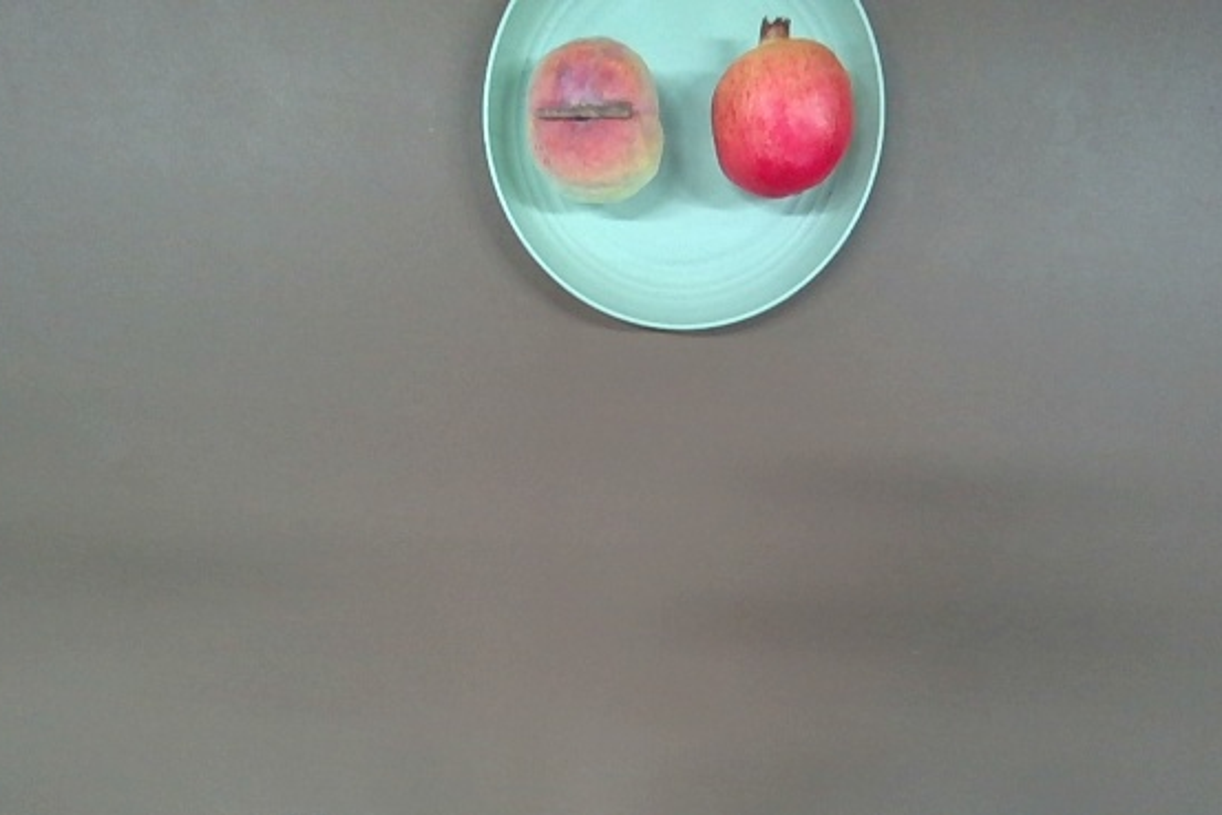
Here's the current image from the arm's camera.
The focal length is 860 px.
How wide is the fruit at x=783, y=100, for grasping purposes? 0.075 meters.
